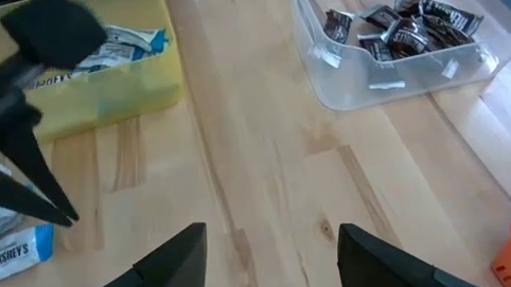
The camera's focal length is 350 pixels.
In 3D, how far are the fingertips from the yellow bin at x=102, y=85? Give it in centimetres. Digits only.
24.5
